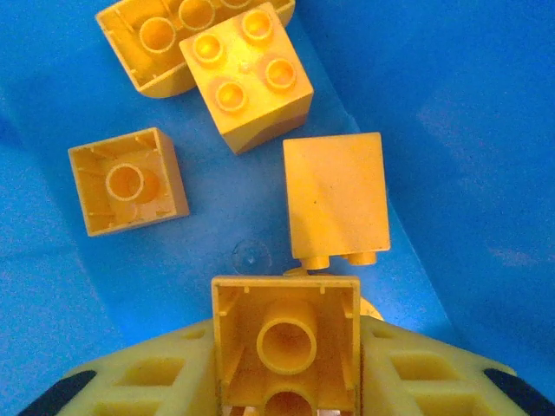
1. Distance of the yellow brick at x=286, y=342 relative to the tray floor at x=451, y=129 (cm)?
6.5
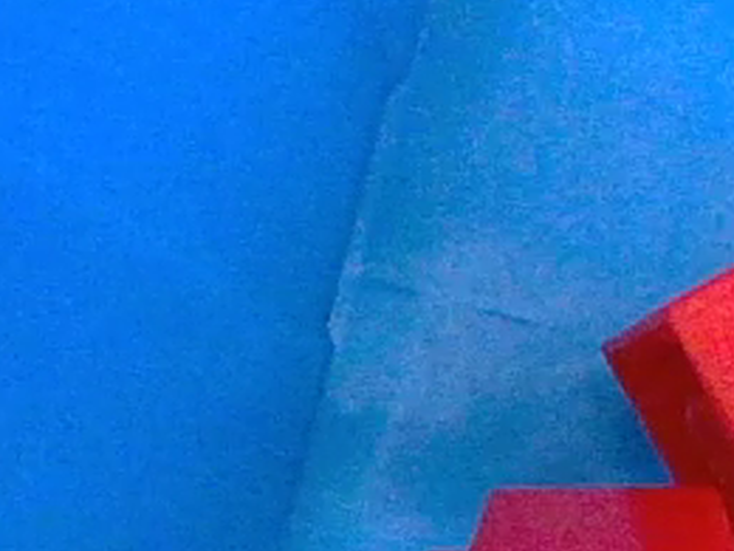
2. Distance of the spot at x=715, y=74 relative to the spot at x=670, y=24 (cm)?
1.0
